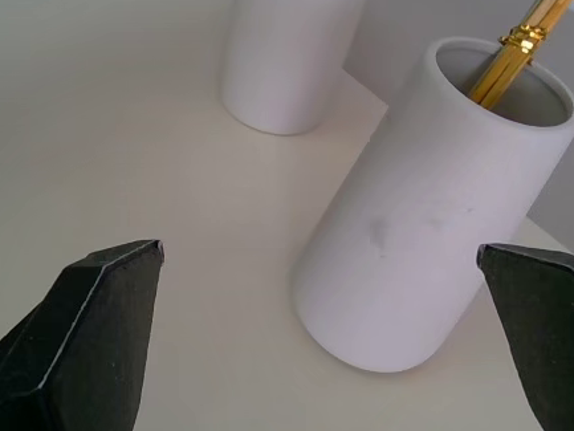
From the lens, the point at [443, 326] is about 23 centimetres away.
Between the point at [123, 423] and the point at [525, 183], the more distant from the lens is the point at [525, 183].
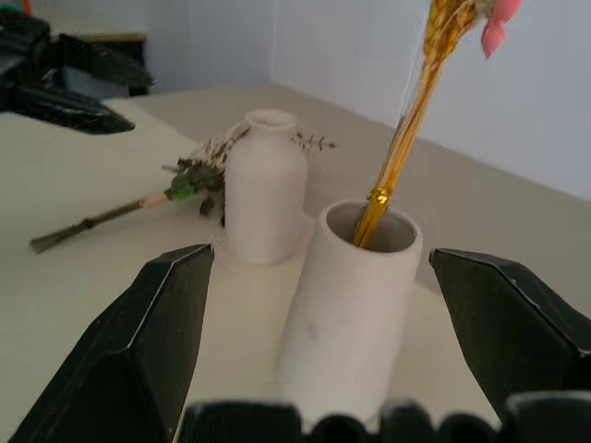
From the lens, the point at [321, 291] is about 19 centimetres away.
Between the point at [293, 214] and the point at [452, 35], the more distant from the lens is the point at [293, 214].
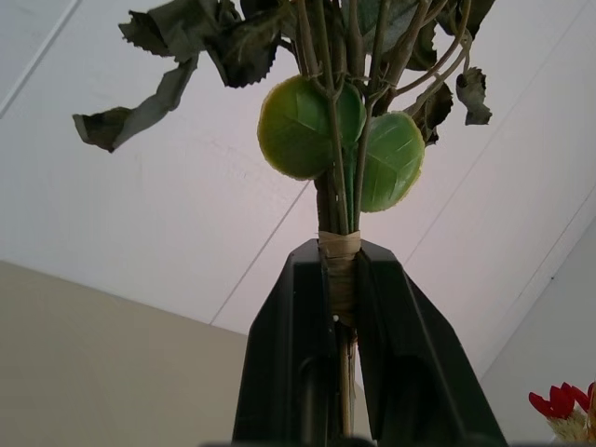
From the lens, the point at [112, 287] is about 54 centimetres away.
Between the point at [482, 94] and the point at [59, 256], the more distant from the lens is the point at [59, 256].
